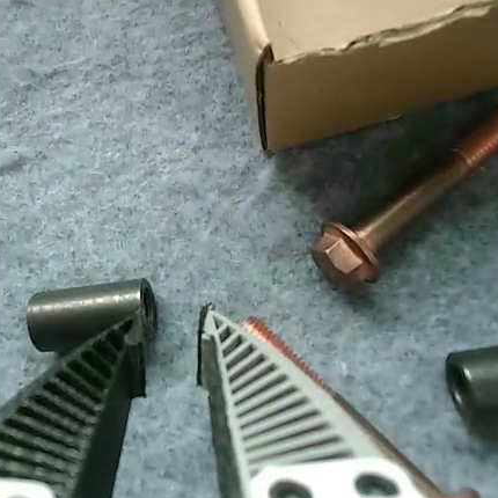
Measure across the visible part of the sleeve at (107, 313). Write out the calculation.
Actual size ≈ 3.6 cm
Edges: (28, 325), (155, 307)
Size in pixels = √((155 − 28)² + (325 − 307)²) = 128 px
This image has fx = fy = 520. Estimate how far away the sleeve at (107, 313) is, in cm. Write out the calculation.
Depth = focal length × actual size / size in pixels = 520 × 3.6 / 128 = 14.6 cm
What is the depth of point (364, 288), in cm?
14.6
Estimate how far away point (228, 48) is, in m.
0.175
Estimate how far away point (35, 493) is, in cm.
7.4
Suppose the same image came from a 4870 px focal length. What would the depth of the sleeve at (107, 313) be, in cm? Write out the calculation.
Depth = focal length × actual size / size in pixels = 4870 × 3.6 / 128 = 137.0 cm
